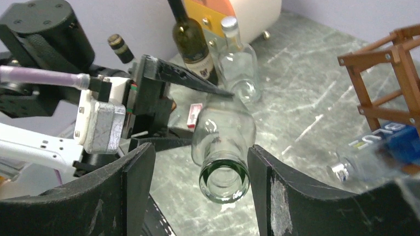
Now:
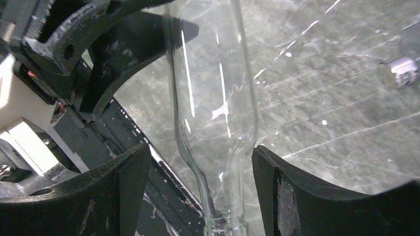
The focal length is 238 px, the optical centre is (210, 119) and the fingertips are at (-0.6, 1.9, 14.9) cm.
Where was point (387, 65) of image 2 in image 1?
[330, 167]
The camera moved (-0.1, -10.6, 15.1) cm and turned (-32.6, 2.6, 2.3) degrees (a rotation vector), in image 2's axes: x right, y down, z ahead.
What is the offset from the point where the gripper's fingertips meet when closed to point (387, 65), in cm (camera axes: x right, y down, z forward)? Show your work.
In image 1: (330, 167)
Lens distortion: small
Corrected for the turn = (330, 167) rotated by (32.6, -2.6, -2.3) degrees = (322, 22)
Parallax in x = 322 - 387 = -65 px
Pixels from centre = 322 - 210 = 112 px
Depth = (focal length × move right - pixels from centre × move ahead) / parallax = (238 × (-0.1) - 112 × 15.1) / (-65) = (-23.8 - 1691.2) / (-65) = -1715 / (-65) = 26.4 cm
Right of the camera ≈ 19.9 cm
Down from the camera ≈ -6.0 cm
Offset = (right, down, depth) - fingertips = (19.9, -6.0, 26.4) - (-0.6, 1.9, 14.9) = (20.5, -7.9, 11.5) cm
Between the fingers? no
